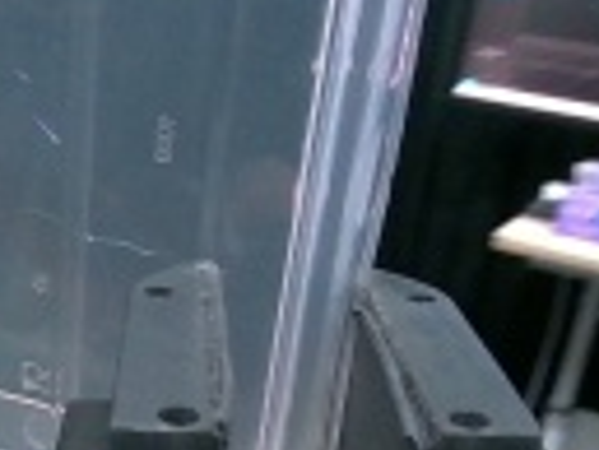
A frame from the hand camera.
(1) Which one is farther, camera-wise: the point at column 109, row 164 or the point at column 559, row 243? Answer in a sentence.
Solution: Of the pair the point at column 109, row 164 and the point at column 559, row 243, the one farther out is the point at column 559, row 243.
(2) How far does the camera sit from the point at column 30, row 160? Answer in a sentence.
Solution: The camera is separated from the point at column 30, row 160 by 16.1 cm.
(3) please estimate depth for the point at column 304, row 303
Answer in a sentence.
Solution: The z-distance from the camera to the point at column 304, row 303 is 9.8 cm.
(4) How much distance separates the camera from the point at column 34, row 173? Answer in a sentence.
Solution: From the look of it, the point at column 34, row 173 is 16.1 cm from the camera.
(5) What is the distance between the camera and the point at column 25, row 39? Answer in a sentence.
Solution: The point at column 25, row 39 appears at a camera distance of 15.4 cm.
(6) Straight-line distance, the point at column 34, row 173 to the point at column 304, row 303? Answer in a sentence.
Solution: distance from the point at column 34, row 173 to the point at column 304, row 303 is roughly 7.8 cm
